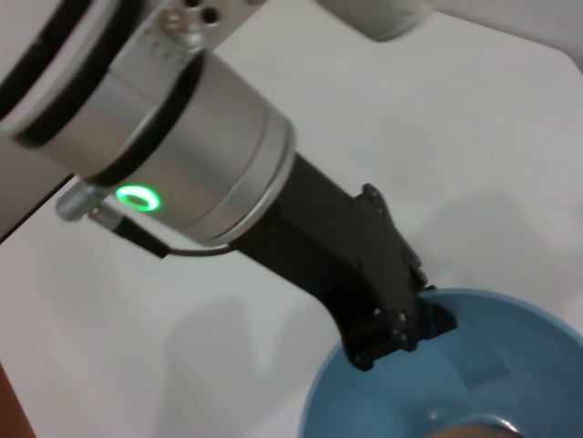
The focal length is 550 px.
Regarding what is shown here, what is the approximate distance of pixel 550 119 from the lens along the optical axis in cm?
49.1

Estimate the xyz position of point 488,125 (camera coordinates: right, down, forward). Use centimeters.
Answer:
(17.6, -8.7, 51.1)

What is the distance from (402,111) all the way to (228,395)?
318 mm

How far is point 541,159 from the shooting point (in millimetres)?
473

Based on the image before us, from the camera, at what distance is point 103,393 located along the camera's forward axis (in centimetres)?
50.8

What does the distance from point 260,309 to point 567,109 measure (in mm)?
323

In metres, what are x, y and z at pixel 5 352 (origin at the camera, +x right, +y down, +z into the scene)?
(-0.304, 0.138, 0.579)

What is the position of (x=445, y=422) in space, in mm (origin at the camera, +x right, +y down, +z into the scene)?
(103, 141, 388)

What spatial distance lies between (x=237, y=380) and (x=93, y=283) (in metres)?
0.216

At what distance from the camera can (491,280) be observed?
16.98 inches

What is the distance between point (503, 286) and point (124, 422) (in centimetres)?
33.7

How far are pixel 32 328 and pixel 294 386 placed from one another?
1.016 ft

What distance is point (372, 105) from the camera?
1.900 feet

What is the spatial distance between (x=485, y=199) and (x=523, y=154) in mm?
54

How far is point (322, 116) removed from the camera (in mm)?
597

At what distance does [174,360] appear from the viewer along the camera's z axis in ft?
1.634

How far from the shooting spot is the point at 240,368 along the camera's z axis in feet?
1.542

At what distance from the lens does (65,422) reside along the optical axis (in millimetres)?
506
